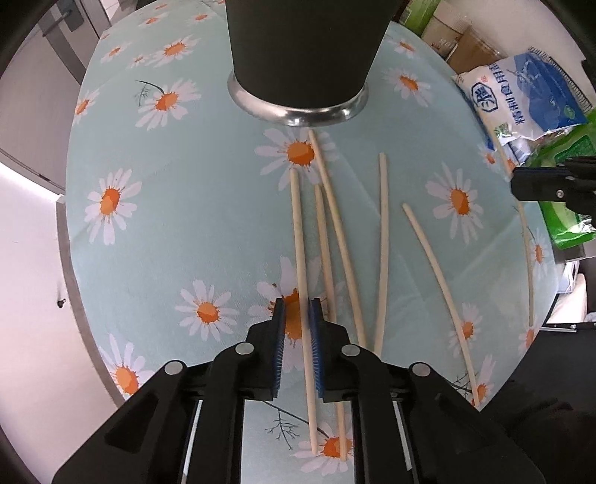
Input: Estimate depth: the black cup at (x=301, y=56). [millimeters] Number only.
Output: 95
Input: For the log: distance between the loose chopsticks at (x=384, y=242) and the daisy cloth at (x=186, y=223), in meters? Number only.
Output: 0.125
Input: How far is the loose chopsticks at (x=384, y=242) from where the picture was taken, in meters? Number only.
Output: 0.138
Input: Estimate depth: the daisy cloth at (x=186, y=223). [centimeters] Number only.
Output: 13.1
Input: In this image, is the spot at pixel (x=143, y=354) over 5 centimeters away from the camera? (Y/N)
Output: Y
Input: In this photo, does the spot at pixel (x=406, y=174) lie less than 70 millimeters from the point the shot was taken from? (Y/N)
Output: N
